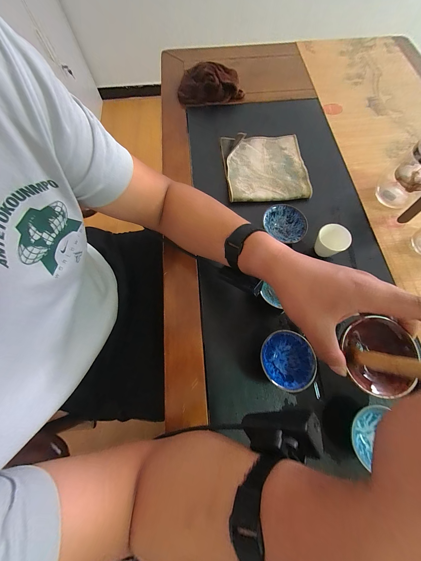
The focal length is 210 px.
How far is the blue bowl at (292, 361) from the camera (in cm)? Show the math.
Endpoints: (289, 330), (289, 393)
Real span ≈ 10.0 cm
Span in the image = 393 - 330 = 63 px
Distance = focal length * real span / span in the image = 210 * 10.0 / 63 = 33.3 cm
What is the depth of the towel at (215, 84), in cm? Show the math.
Endpoints: (177, 97), (243, 92)
Real span ≈ 17.3 cm
Span in the image = sqrt((243 - 177)^2 + (97 - 92)^2) = 66 px
Distance = focal length * real span / span in the image = 210 * 17.3 / 66 = 55.0 cm
